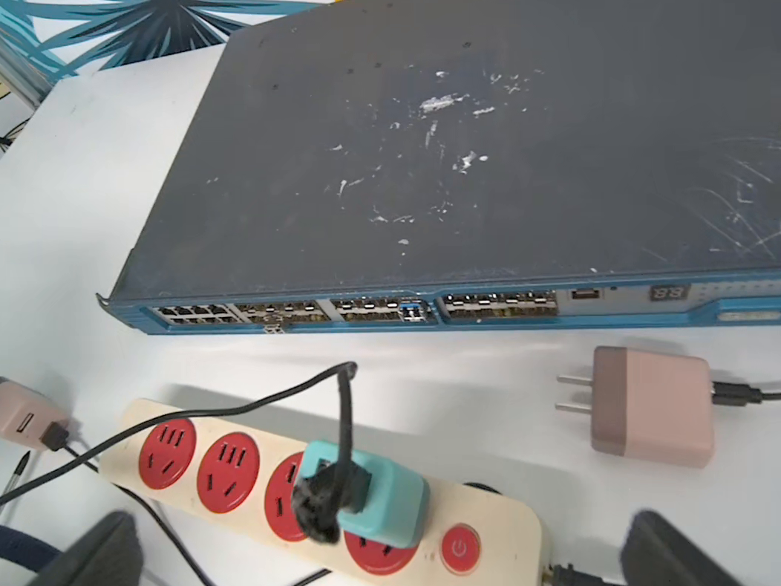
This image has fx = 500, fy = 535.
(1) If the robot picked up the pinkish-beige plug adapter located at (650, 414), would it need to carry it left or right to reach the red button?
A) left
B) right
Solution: A
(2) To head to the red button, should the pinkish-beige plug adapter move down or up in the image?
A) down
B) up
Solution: A
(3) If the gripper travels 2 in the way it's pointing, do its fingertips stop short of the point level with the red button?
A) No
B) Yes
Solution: B
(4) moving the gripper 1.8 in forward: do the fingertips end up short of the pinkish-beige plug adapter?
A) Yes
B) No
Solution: A
